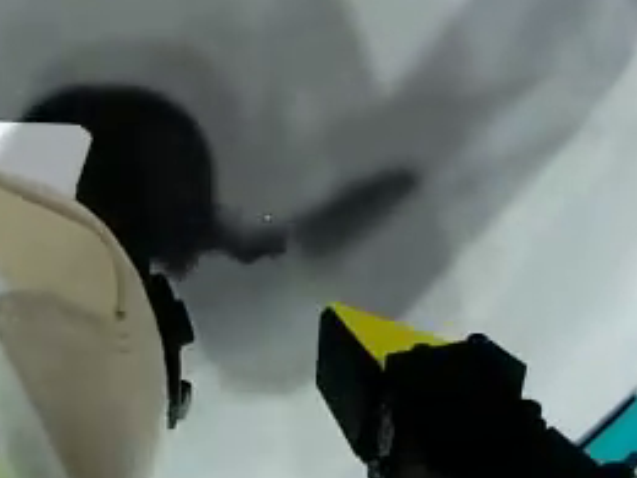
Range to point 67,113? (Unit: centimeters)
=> 13.8
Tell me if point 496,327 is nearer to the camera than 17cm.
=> no
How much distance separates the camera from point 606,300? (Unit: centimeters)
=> 32.1
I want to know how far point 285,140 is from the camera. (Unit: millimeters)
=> 175
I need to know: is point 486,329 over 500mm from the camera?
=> no
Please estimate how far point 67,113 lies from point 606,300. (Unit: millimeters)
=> 343
